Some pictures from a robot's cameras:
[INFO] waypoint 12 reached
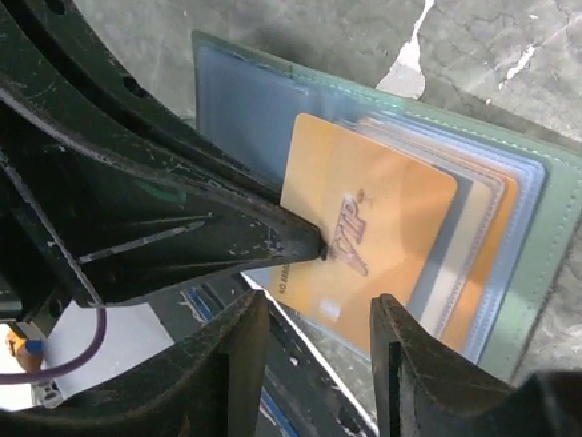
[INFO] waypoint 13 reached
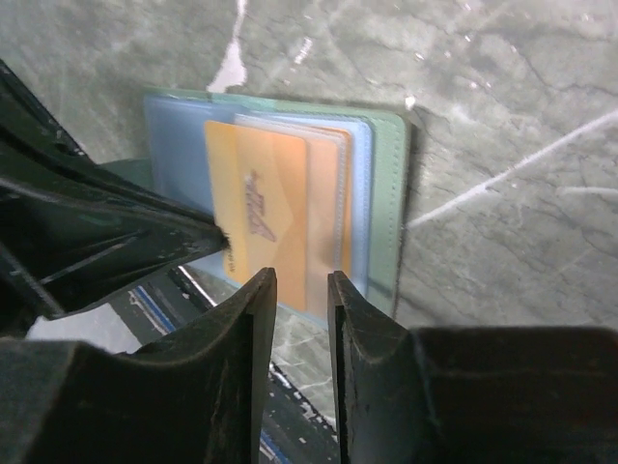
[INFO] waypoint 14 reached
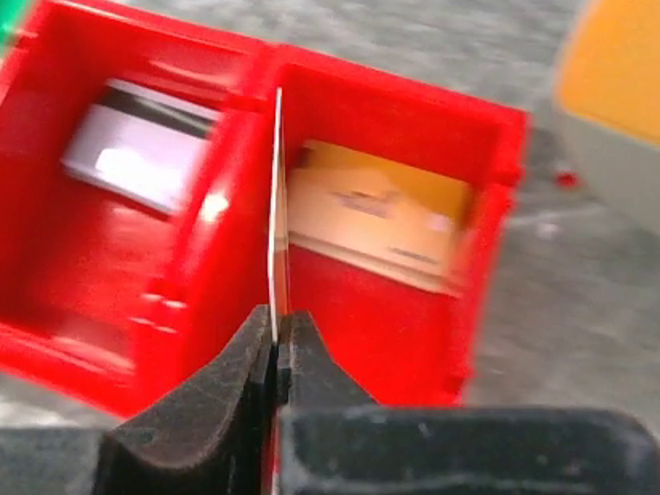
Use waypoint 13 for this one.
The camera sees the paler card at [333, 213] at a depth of 15.3 cm.
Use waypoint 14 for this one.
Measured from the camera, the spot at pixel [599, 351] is 32.0 cm away.
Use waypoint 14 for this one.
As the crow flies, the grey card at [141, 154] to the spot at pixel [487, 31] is 21.6 cm.
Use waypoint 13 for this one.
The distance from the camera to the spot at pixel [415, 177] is 13.6 cm.
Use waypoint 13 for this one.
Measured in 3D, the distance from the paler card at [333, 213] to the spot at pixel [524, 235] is 6.8 cm.
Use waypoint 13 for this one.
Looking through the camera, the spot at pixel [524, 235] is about 12.1 cm away.
